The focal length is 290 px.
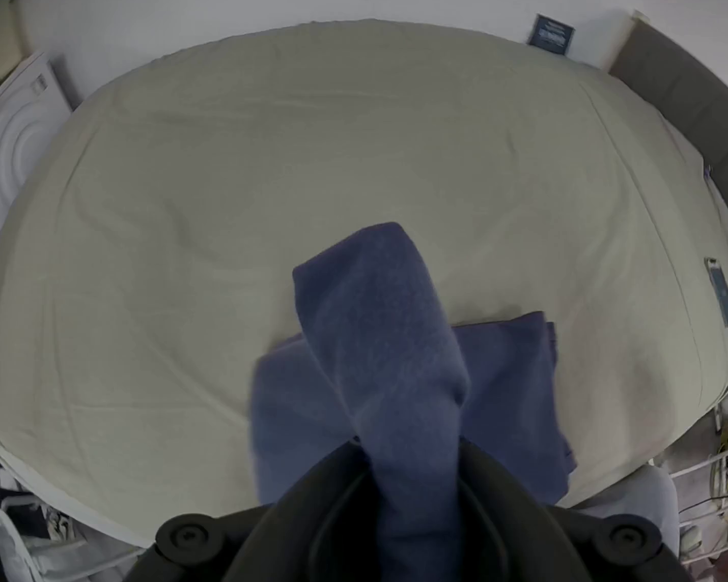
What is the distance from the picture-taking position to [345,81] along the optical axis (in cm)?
41.7

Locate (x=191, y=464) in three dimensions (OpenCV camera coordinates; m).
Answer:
(-0.158, 0.148, 0.199)

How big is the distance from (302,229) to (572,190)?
357mm

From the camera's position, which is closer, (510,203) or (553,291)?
(553,291)

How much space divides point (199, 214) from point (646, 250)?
1.948ft

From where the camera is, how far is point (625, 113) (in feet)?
1.443

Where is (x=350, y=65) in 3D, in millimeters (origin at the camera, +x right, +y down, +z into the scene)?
(-43, -430, 450)

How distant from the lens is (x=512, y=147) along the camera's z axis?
1.128 ft

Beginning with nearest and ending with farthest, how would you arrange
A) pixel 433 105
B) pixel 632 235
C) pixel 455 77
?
pixel 632 235 → pixel 433 105 → pixel 455 77

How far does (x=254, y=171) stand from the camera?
0.320 metres

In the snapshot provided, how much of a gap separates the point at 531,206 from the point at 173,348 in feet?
1.361

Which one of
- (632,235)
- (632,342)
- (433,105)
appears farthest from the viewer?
(433,105)

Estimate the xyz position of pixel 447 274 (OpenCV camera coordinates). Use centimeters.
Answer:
(7.7, -1.5, 26.2)

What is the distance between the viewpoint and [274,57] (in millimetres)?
492

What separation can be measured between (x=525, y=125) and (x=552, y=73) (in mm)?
400

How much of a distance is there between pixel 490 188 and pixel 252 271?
0.911ft

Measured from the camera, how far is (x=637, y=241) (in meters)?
0.282

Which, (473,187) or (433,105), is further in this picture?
(433,105)

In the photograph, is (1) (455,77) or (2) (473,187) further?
(1) (455,77)

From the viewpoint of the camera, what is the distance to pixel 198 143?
1.155 feet

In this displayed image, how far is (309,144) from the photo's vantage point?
33.9 centimetres

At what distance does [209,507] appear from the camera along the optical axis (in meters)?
0.183

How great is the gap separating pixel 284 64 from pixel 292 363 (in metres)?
0.584
